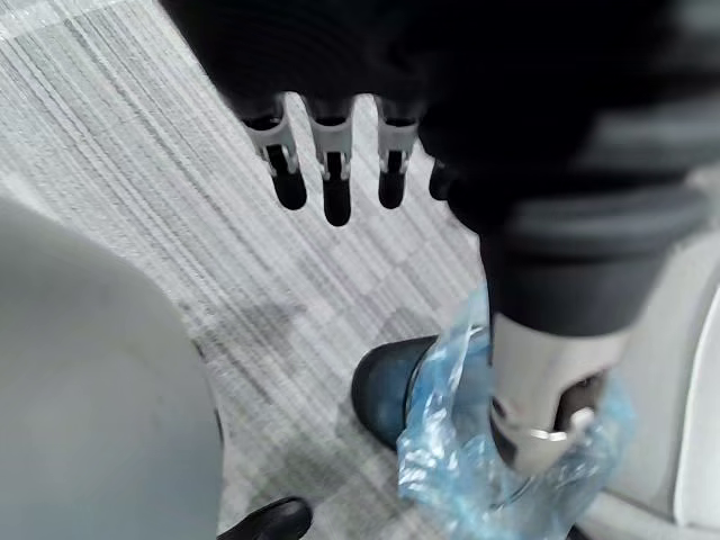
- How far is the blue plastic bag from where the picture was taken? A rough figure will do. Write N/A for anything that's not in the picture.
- 0.31 m
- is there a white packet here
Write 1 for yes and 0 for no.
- 0
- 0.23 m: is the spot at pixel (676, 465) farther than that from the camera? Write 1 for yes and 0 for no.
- 1
